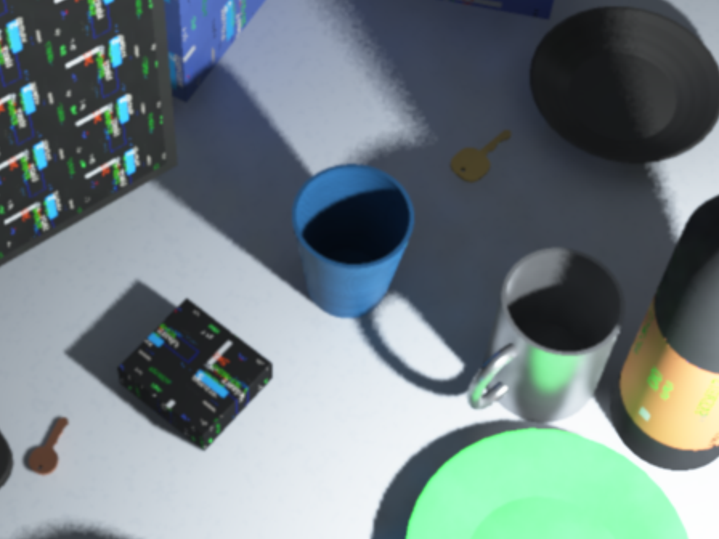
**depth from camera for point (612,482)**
I'd estimate 1152 mm.

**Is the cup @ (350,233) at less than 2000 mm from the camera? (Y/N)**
Y

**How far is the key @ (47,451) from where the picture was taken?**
The depth is 1153 mm.

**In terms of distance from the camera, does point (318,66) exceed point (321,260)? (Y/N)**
Y

